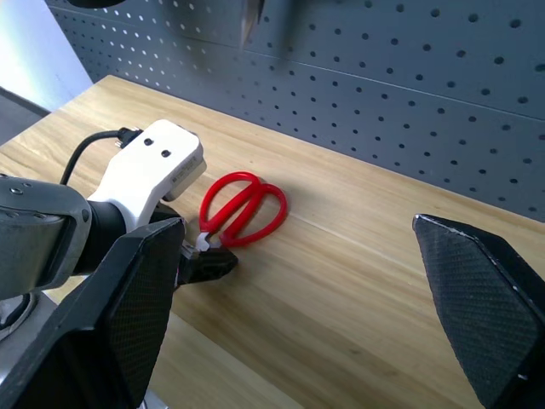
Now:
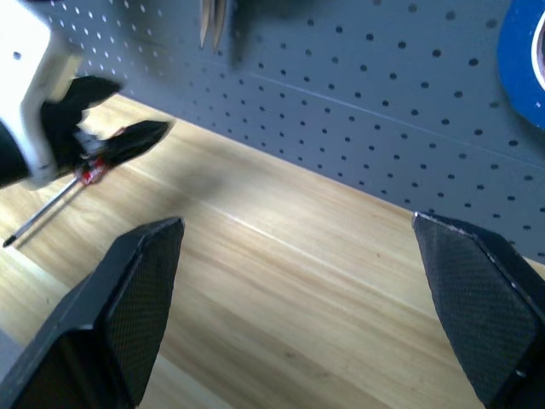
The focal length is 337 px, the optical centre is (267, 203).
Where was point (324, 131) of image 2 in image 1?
[381, 119]
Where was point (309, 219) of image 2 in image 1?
[367, 211]
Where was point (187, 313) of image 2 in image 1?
[250, 309]
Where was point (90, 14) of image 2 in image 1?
[141, 17]
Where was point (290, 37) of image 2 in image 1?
[345, 22]
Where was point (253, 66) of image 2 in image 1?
[305, 55]
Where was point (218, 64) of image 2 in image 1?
[268, 56]
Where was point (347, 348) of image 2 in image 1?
[417, 347]
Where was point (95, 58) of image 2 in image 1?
[145, 60]
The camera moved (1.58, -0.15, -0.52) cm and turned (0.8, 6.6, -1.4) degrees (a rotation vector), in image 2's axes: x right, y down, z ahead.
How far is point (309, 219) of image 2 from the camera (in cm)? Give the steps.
Match in image 1: (367, 211)
Lens distortion: small
With the camera's turn undone = (367, 211) rotated by (-0.8, -6.6, 1.4) degrees = (326, 217)
Disparity in x = 326 − 309 = 17 px
Pixels from centre = 326 − 267 = 59 px
Depth = (focal length × move right − pixels from centre × move ahead) ÷ disparity = (337 × 1.58 − 59 × (-0.52)) ÷ 17 = (532.46 − (-30.68)) ÷ 17 = 563.14 ÷ 17 = 33.1 cm
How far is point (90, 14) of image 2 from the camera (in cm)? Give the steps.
Match in image 1: (141, 17)
Lens distortion: small
With the camera's turn undone = (141, 17) rotated by (-0.8, -6.6, 1.4) degrees = (101, 10)
Disparity in x = 101 − 90 = 11 px
Pixels from centre = 101 − 267 = -166 px
Depth = (focal length × move right − pixels from centre × move ahead) ÷ disparity = (337 × 1.58 − (-166) × (-0.52)) ÷ 11 = (532.46 − 86.32) ÷ 11 = 446.14 ÷ 11 = 40.6 cm
